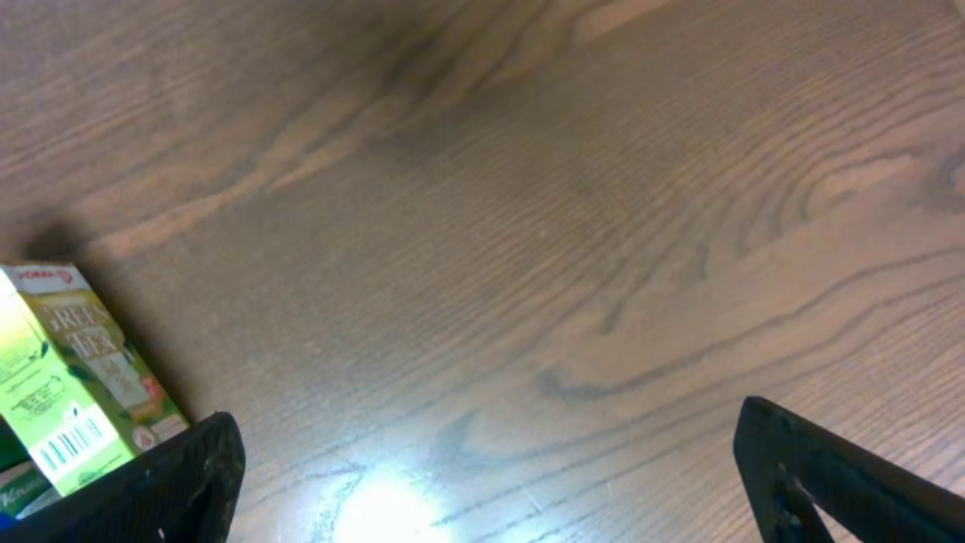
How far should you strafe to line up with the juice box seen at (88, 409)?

Estimate: 19.0 cm left.

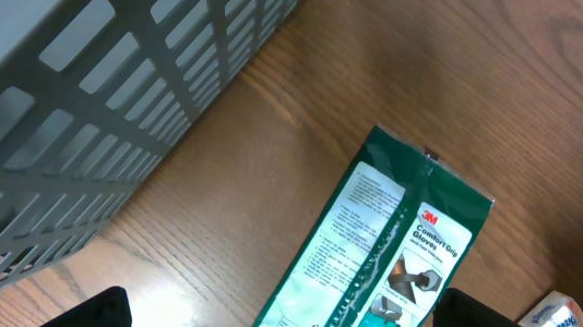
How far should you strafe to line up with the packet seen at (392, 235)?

Estimate: 10.4 cm right.

